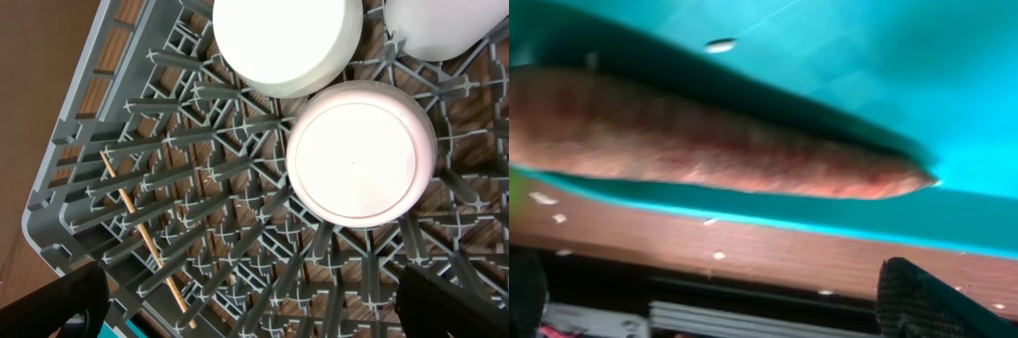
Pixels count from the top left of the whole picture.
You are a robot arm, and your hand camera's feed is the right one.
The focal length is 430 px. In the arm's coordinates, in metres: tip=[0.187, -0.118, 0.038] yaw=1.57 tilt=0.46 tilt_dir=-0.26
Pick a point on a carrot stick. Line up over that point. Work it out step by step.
Carrot stick: at (684, 141)
Going straight down, the gripper lands at: (722, 173)
Offset right in the image ≈ -0.010 m
Offset up in the image ≈ 0.008 m
Image right, in the arm's axes = (cos(yaw), sin(yaw)) = (cos(1.57), sin(1.57)) = (0.001, 1.000)
Image up, in the arm's axes = (-sin(yaw), cos(yaw)) = (-1.000, 0.001)
Move = offset right × image right + offset up × image up = -0.010 × (0.001, 1.000) + 0.008 × (-1.000, 0.001) = (-0.008, -0.010) m
New position = tip + move = (0.187, -0.118) + (-0.008, -0.010) = (0.179, -0.128) m
Distance to move = √((-0.008)² + (-0.010)²) = 0.013 m
Already lined up (within 0.02 m)? 0.013 < 0.02, so yes
